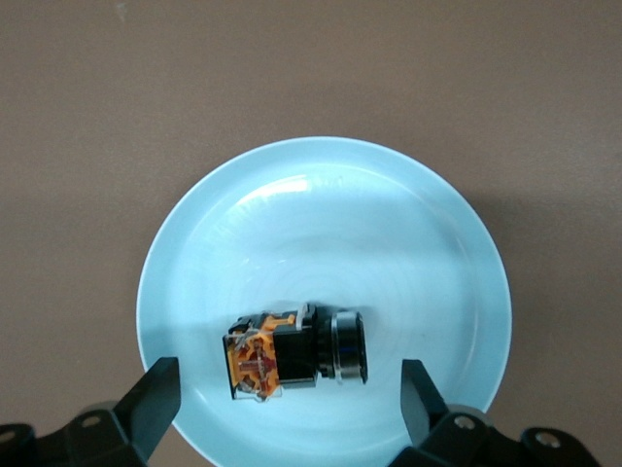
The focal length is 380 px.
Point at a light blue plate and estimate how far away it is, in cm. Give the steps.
Position in the image: (328, 221)
Endpoints: (138, 302), (509, 302)
Span in the image = 509 - 138 = 371 px
Physical span ≈ 18.2 cm
Distance = focal length × physical span / span in the image = 380 × 18.2 / 371 = 18.6 cm
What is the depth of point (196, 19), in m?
0.19
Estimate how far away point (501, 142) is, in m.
0.19
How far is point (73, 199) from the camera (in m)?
0.20
